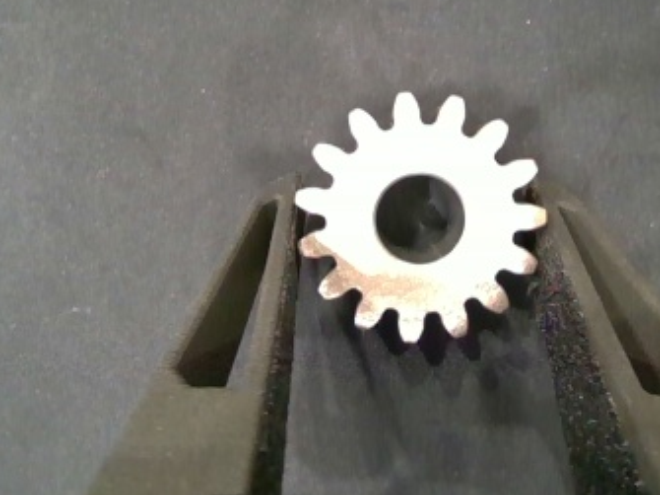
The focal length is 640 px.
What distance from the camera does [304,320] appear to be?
13.5cm

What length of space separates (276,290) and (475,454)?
2.73 inches

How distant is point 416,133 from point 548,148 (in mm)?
33

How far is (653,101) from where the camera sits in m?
0.125

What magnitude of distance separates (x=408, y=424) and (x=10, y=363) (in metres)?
0.086

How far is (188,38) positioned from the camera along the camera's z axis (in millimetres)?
128

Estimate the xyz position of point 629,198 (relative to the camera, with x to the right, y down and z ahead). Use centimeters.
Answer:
(6.1, -1.0, 12.8)

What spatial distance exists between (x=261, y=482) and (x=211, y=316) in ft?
0.086

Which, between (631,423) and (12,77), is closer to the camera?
(631,423)

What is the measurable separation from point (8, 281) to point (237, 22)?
0.237ft

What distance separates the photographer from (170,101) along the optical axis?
0.130m

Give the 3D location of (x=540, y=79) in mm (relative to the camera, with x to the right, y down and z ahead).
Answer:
(43, -34, 126)

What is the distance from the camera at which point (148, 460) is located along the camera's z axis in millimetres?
70

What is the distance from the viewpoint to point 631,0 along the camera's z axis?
122 mm

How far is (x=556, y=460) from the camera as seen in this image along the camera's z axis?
137 millimetres

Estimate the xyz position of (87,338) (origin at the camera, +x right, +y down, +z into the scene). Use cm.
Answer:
(-5.1, 1.9, 13.8)

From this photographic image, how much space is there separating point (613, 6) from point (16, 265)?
0.438ft

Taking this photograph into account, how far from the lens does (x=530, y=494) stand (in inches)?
5.43

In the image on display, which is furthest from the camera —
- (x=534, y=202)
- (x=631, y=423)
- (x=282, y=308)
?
(x=534, y=202)

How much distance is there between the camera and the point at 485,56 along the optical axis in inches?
4.94

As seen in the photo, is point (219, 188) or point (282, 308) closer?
point (282, 308)

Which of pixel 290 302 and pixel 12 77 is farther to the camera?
pixel 12 77

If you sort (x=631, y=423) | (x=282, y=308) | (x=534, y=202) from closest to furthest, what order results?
(x=631, y=423) → (x=282, y=308) → (x=534, y=202)
